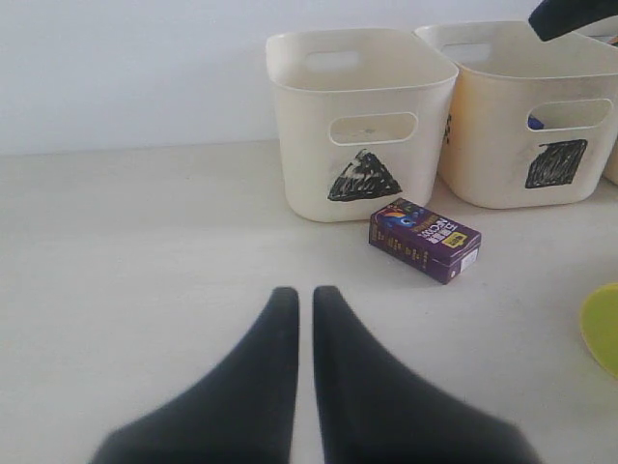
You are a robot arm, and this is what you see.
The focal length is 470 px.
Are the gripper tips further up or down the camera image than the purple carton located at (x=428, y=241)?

Down

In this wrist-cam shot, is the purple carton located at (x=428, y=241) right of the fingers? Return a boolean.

True

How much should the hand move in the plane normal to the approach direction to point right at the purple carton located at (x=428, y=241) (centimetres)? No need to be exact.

right: 10 and down: 9

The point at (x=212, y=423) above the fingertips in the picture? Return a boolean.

False

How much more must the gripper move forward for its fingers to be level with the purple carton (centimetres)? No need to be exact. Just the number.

26

